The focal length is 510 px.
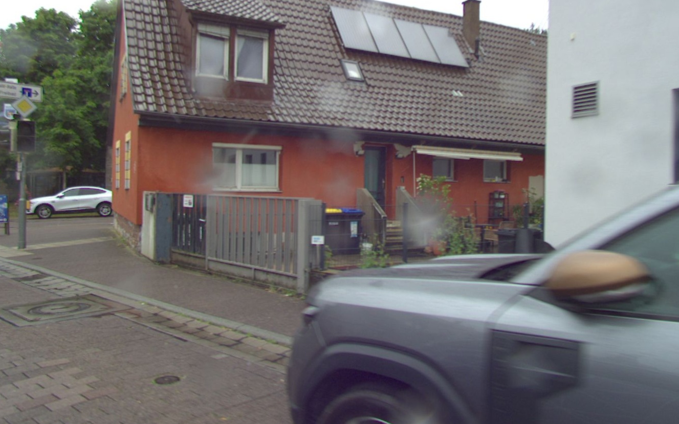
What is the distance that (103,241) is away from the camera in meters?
14.6

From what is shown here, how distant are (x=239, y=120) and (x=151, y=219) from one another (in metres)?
2.77

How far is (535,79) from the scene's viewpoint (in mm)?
18853

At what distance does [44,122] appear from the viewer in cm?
2910

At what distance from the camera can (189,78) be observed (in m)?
11.3

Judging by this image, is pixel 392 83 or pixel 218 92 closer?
pixel 218 92

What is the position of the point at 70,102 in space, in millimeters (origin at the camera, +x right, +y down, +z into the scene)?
(-15827, -6286, 29754)

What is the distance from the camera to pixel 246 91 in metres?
12.0

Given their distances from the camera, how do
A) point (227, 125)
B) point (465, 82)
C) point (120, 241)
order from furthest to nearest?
1. point (465, 82)
2. point (120, 241)
3. point (227, 125)

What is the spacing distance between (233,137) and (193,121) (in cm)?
129

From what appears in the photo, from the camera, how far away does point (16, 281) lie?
9243mm

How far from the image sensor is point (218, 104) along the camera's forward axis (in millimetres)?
11512

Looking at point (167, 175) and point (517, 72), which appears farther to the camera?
point (517, 72)

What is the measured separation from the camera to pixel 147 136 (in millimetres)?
10944

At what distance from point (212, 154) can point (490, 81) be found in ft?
34.6

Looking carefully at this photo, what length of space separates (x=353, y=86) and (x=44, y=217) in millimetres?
18784

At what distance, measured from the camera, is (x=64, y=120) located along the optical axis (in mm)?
29095

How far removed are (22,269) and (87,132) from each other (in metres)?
22.8

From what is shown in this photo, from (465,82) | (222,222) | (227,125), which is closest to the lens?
(222,222)

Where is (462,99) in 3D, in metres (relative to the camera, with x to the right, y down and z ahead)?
(3.93, -3.49, 16.10)

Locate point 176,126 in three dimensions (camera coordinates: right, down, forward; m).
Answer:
(-3.56, -1.82, 11.05)

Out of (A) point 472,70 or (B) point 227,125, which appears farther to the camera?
(A) point 472,70

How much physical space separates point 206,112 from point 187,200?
1941 mm
